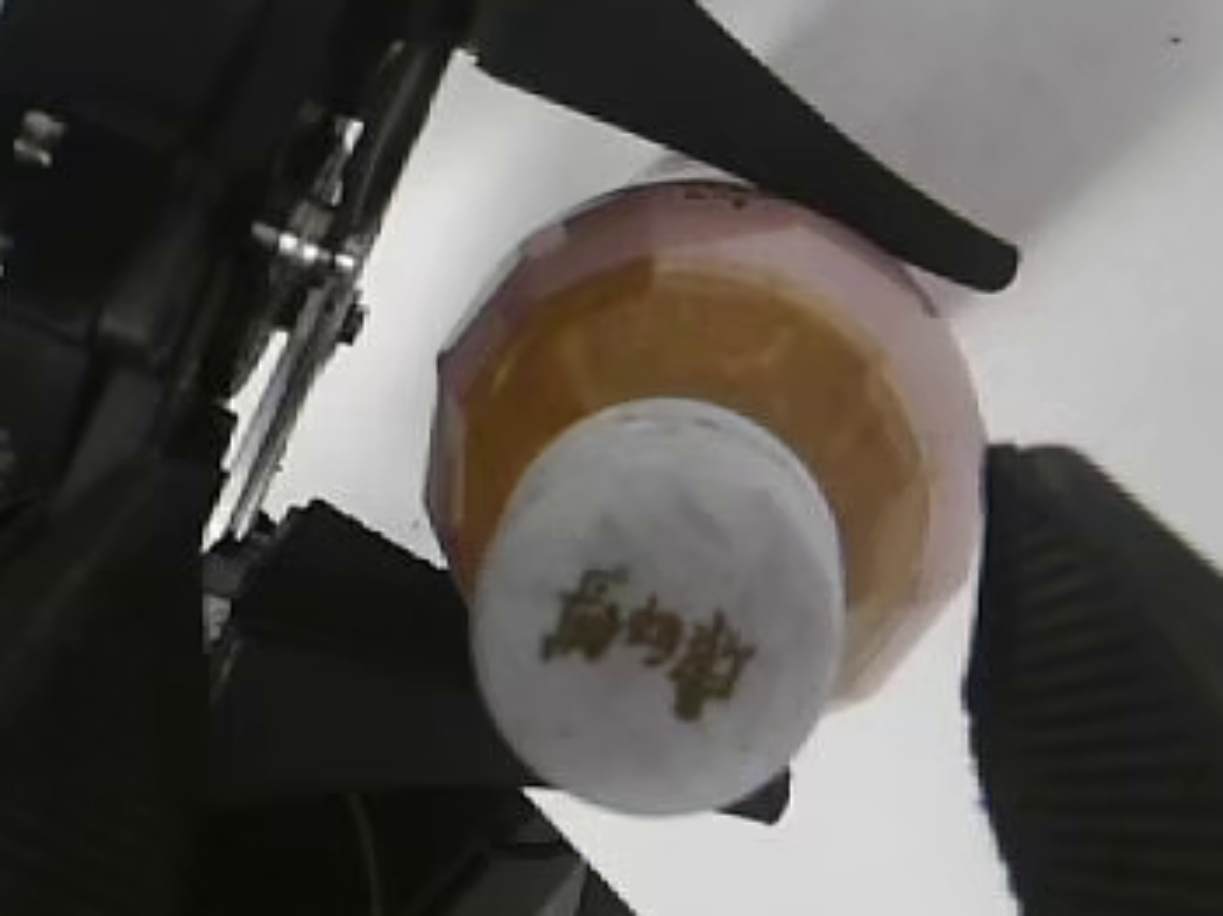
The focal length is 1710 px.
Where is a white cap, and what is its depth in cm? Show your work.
Position in the image: (658, 578)
Edges: (658, 400), (658, 812)
Span in the image = 812 - 400 = 412 px
True span ≈ 3.3 cm
Distance from the camera = focal length · true span / span in the image = 1710 · 3.3 / 412 = 13.7 cm
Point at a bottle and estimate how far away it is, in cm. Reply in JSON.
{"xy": [707, 431], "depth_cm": 14.2}
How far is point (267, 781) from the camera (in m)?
0.19
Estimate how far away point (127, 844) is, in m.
0.10
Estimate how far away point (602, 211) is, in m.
0.20
